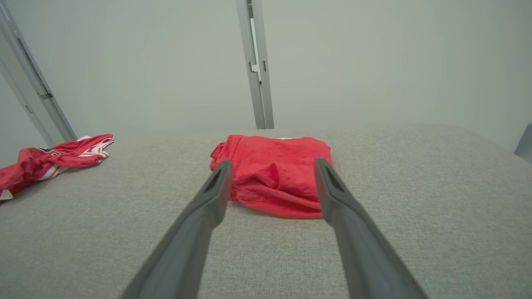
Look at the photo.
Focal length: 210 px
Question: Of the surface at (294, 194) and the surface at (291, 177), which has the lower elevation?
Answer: The surface at (294, 194).

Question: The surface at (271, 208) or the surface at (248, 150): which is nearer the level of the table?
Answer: The surface at (271, 208).

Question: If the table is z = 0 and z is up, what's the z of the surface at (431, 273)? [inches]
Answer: 0.0 inches.

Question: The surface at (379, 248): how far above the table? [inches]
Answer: 5.8 inches.

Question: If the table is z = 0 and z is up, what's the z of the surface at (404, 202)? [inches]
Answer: 0.0 inches.

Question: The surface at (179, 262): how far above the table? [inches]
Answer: 6.0 inches.

